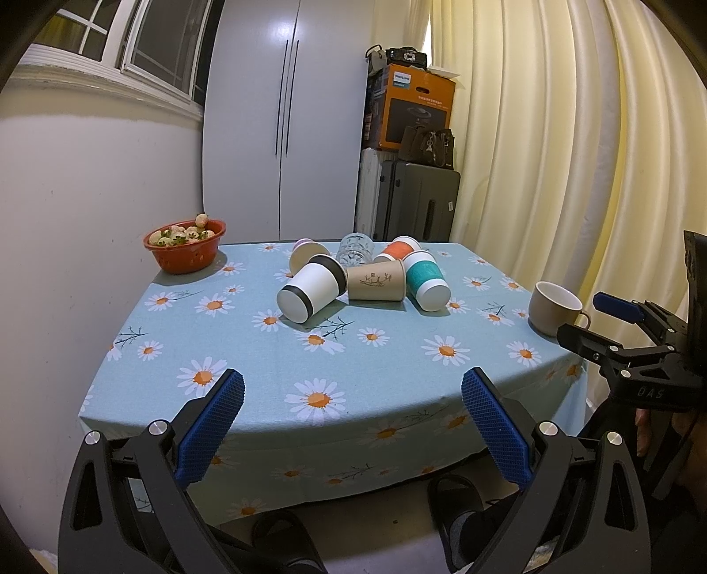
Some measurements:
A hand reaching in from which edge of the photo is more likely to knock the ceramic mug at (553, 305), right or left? right
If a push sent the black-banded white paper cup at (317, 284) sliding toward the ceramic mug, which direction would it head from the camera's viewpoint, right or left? right
